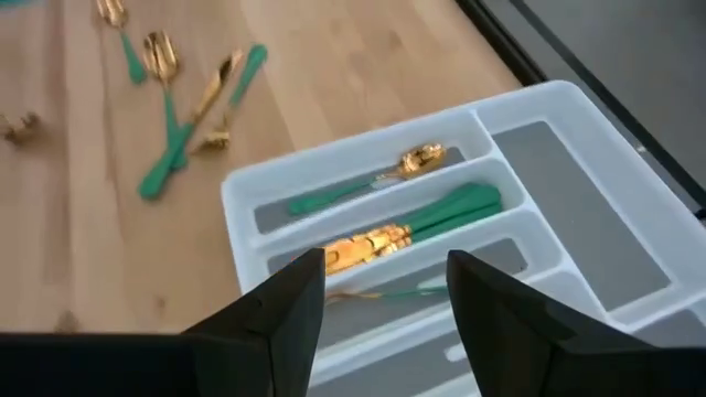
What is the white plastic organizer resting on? A wooden surface.
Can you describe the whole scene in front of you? A white divided tray sits on a light wooden surface, with gold cutlery with green handles in some of its compartments. More of the same cutlery lies loose on the wood to the left. The black fingers of your gripper are visible at the bottom of the view.
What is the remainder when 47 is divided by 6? The remainder is 5.
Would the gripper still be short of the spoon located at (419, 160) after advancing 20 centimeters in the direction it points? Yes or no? yes
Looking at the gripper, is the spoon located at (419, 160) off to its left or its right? right
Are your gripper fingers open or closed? They are open, with a gap between them.
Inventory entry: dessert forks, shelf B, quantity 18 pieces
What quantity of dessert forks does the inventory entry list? The entry lists 18 pieces.
